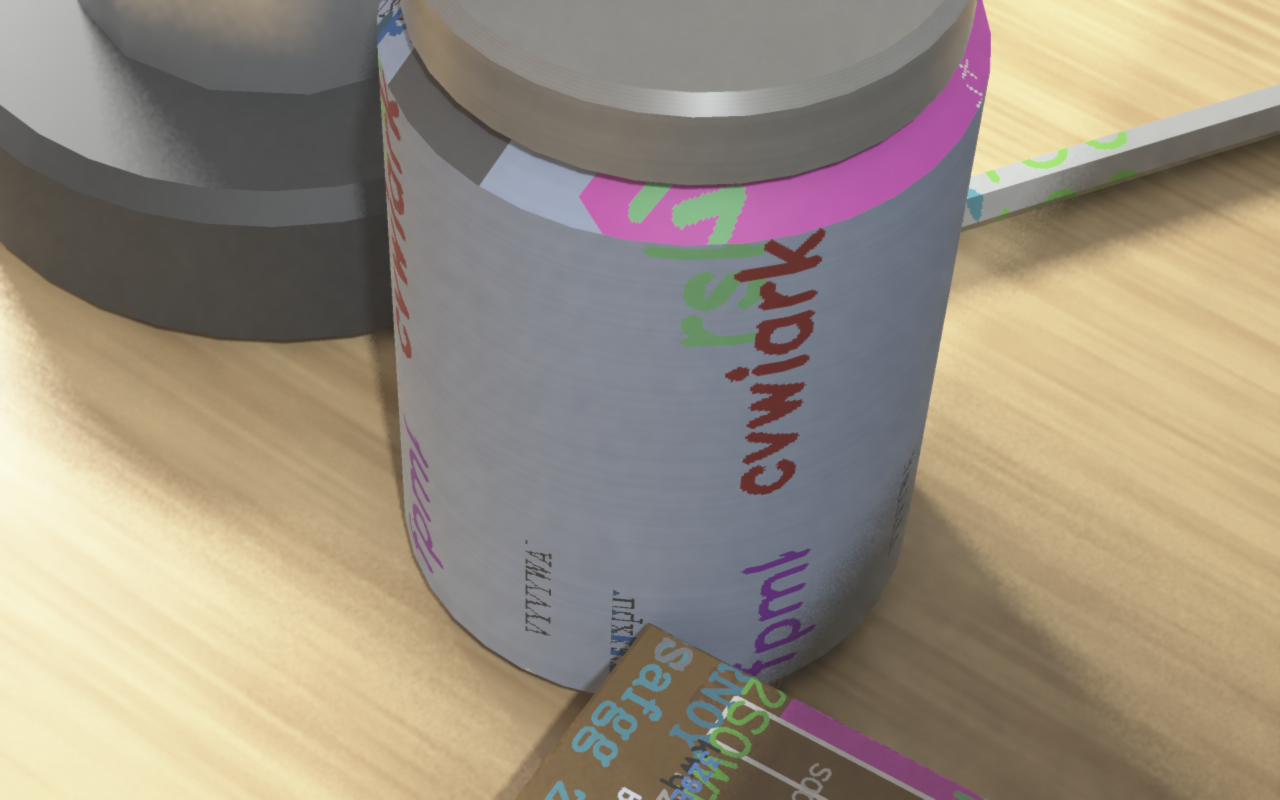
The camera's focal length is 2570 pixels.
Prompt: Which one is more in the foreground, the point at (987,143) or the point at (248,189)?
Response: point at (248,189)

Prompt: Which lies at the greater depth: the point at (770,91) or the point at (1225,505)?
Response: point at (1225,505)

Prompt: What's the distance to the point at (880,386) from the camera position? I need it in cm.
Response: 34.6

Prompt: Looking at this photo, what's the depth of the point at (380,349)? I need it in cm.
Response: 43.4

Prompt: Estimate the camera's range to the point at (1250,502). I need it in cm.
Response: 41.9

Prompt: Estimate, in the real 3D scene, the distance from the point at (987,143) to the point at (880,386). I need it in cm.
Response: 13.8

